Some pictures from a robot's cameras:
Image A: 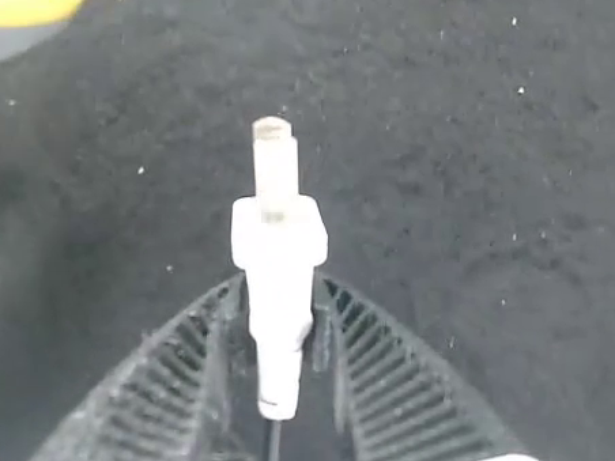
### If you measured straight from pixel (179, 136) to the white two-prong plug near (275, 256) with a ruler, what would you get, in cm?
6.9

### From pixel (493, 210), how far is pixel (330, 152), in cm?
5.0

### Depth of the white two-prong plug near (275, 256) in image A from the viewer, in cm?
11.2

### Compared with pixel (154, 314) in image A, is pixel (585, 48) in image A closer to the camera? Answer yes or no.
No.

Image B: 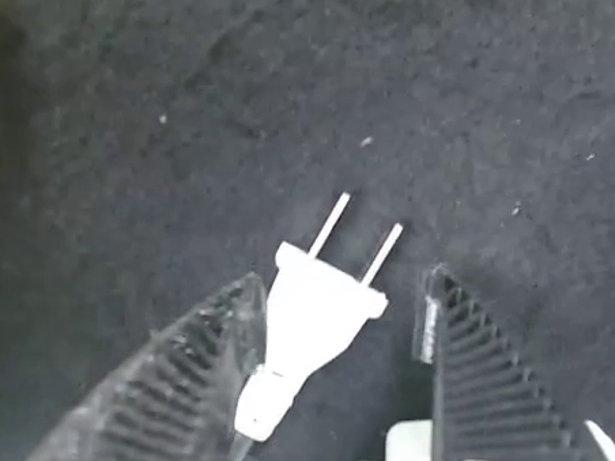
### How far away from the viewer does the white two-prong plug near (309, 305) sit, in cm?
13.4

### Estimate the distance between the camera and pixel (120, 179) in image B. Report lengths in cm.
13.1

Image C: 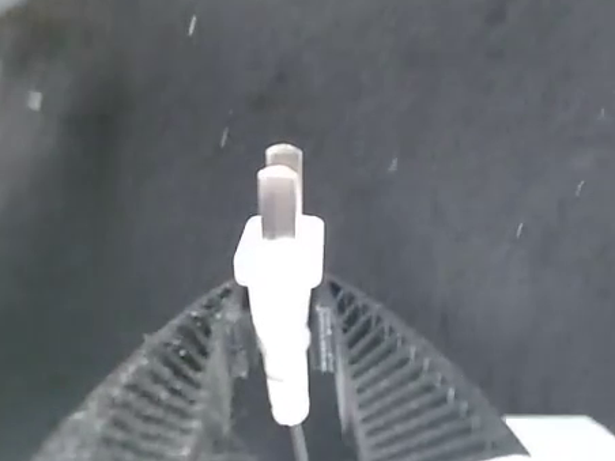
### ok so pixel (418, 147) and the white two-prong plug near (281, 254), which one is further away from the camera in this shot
pixel (418, 147)

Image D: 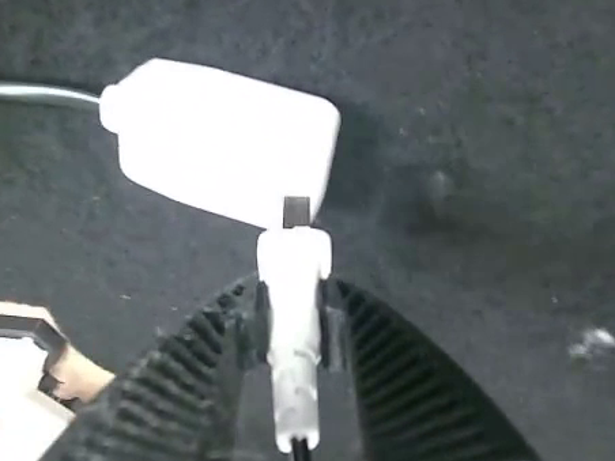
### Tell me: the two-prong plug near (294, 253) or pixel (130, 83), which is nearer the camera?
two-prong plug near (294, 253)

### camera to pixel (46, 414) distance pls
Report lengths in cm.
22.6

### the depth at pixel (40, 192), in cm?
18.9

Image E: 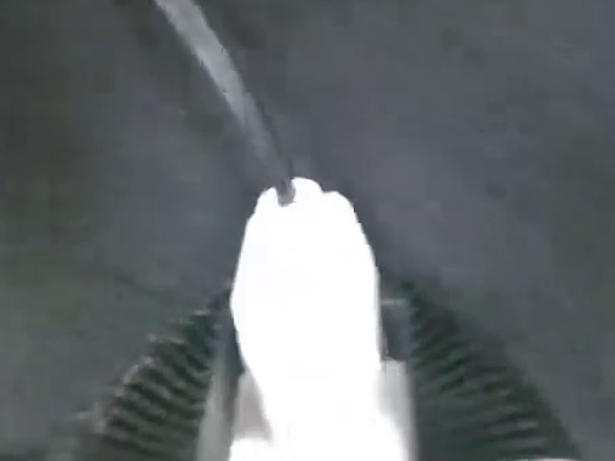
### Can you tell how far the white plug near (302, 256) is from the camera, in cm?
11.0

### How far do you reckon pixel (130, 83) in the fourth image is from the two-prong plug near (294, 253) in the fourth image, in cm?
5.9

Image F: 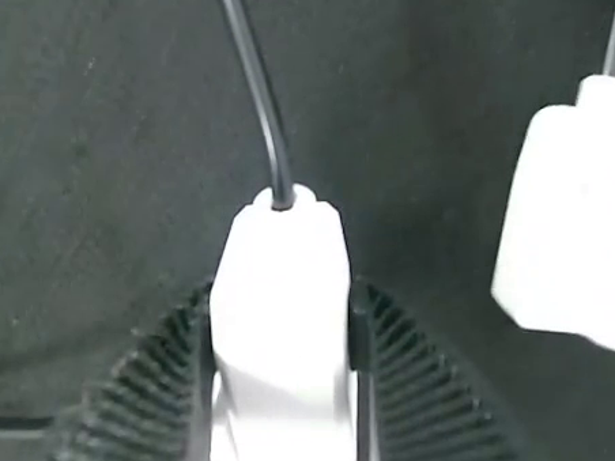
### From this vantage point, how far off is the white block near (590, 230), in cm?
12.1

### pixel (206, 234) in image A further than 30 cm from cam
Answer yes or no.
No.

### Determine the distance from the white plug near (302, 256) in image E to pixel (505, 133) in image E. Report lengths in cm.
4.3

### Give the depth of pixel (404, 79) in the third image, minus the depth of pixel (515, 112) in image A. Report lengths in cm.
-3.3

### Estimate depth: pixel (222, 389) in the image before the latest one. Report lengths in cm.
10.3

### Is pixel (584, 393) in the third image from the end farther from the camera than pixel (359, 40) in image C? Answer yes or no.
Yes.

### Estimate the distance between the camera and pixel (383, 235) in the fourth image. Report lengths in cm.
17.1

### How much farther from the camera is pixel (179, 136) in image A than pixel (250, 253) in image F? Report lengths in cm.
5.8

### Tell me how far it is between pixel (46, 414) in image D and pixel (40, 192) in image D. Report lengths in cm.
8.7

